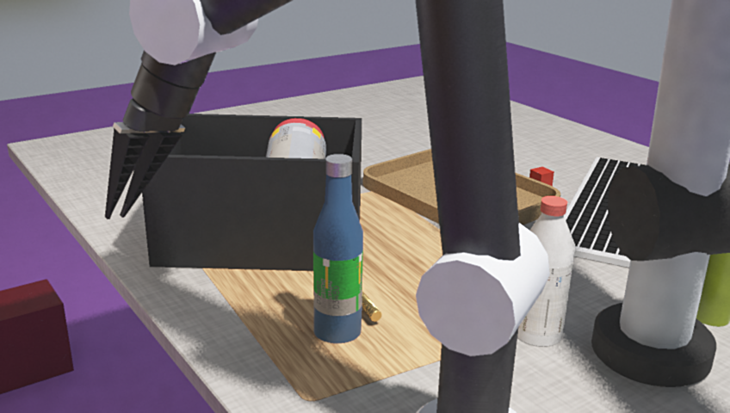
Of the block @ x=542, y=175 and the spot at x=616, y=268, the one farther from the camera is the block @ x=542, y=175.
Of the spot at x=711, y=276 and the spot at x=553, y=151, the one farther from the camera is the spot at x=553, y=151.
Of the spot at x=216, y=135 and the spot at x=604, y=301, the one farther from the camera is the spot at x=216, y=135.
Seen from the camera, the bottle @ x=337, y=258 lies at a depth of 91.9 centimeters.
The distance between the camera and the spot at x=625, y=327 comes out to 93.7 centimeters.
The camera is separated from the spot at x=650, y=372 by 89.4 centimeters.
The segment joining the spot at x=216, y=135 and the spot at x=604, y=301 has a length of 64.1 centimeters.
